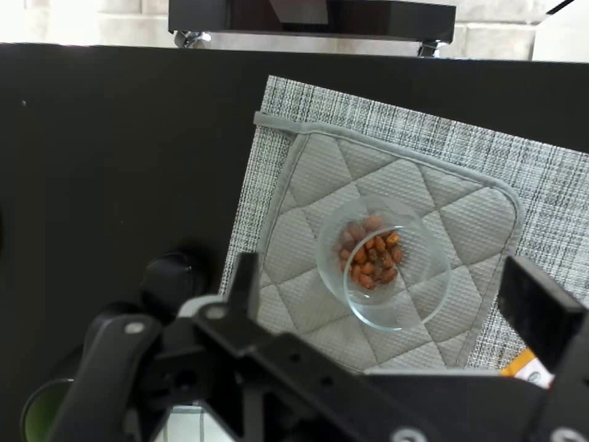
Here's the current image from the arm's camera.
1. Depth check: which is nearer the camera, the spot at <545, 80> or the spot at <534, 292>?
the spot at <534, 292>
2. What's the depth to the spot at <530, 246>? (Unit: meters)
0.391 meters
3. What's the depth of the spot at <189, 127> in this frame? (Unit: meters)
0.407 meters
